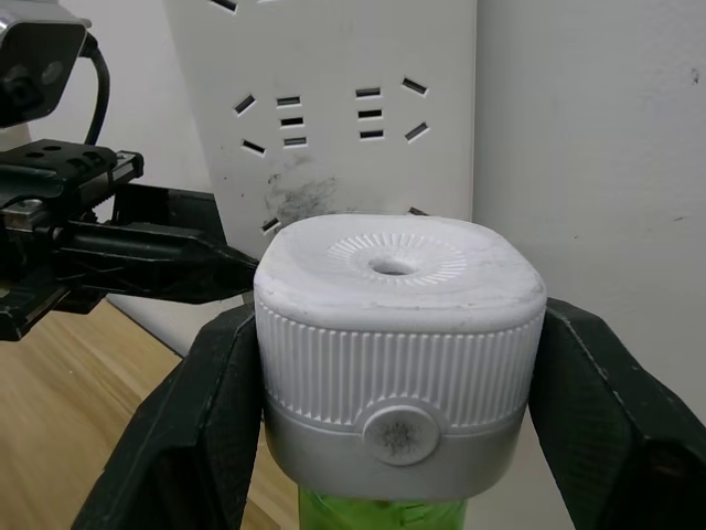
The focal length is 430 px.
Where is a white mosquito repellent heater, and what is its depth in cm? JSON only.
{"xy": [396, 299], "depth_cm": 7.0}
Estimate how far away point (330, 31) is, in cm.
11.4
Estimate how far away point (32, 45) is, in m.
0.132
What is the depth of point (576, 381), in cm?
7.1
